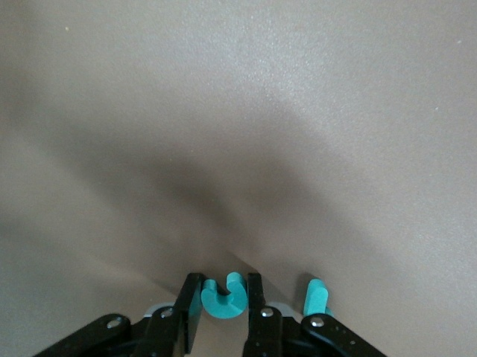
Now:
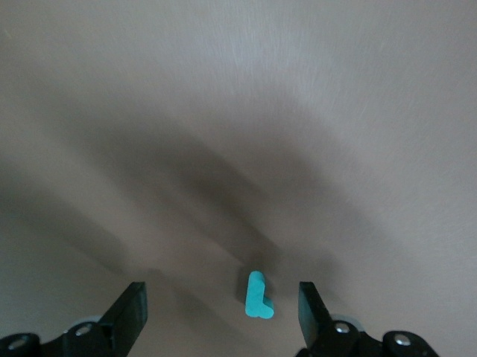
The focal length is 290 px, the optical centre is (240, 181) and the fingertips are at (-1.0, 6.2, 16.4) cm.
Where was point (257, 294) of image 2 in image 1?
[319, 303]
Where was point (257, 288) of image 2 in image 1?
[320, 297]
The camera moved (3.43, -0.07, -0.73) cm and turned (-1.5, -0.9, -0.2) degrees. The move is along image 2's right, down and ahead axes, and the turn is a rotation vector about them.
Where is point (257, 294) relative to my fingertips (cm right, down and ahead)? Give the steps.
In image 1: (319, 303)
Lens distortion: small
With the camera's turn undone = (319, 303) rotated by (1.5, 0.9, 0.2) degrees = (323, 295)
Disparity in x = 323 - 257 = 66 px
Pixels from centre = 323 - 240 = 83 px
Depth = (focal length · move right - pixels from centre · move ahead) / disparity = (290 · 3.43 - 83 · (-0.73)) / 66 = (994.7 - (-60.59)) / 66 = 1055.29 / 66 = 16.0 cm
Right of the camera = (x - centre x) · depth / focal length = (257 - 240) · 16.0 / 290 = 0.9 cm
Down from the camera = (y - centre y) · depth / focal length = (294 - 181) · 16.0 / 290 = 6.2 cm
From the fingertips = (right, down, depth) - fingertips = (0.9, 6.2, 16.0) - (-1.0, 6.2, 16.4) = (1.9, 0.0, -0.4) cm
Would the fingertips close on that exact spot? yes
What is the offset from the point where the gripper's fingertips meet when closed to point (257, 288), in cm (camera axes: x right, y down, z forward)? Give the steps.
In image 1: (320, 297)
Lens distortion: small
With the camera's turn undone = (320, 297) rotated by (1.5, 0.9, 0.2) degrees = (324, 289)
Disparity in x = 324 - 257 = 67 px
Pixels from centre = 324 - 240 = 84 px
Depth = (focal length · move right - pixels from centre · move ahead) / disparity = (290 · 3.43 - 84 · (-0.73)) / 67 = (994.7 - (-61.32)) / 67 = 1056.02 / 67 = 15.8 cm
Right of the camera = (x - centre x) · depth / focal length = (257 - 240) · 15.8 / 290 = 0.9 cm
Down from the camera = (y - centre y) · depth / focal length = (288 - 181) · 15.8 / 290 = 5.8 cm
From the fingertips = (right, down, depth) - fingertips = (0.9, 5.8, 15.8) - (-1.0, 6.2, 16.4) = (1.9, -0.4, -0.6) cm
Would the fingertips close on that exact spot? yes
